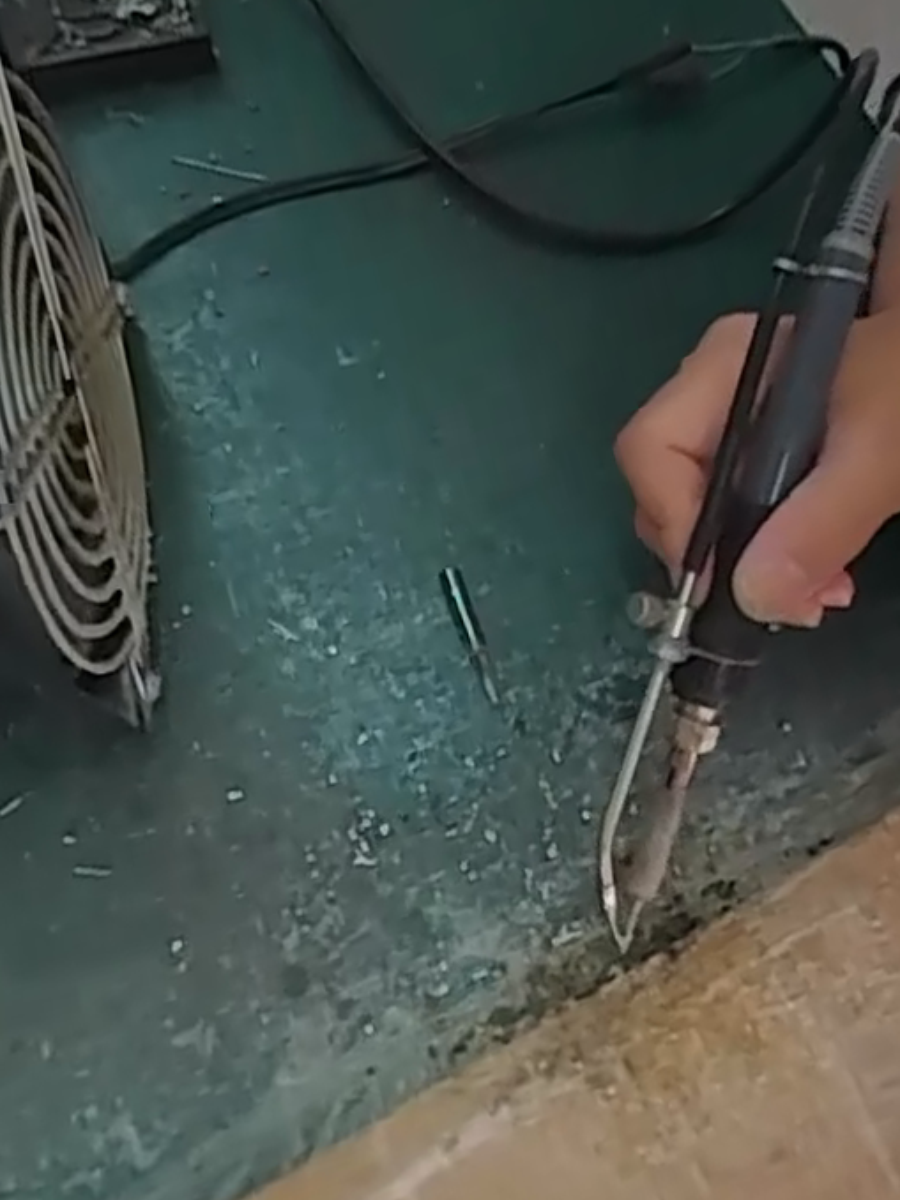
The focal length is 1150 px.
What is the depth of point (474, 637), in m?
0.329
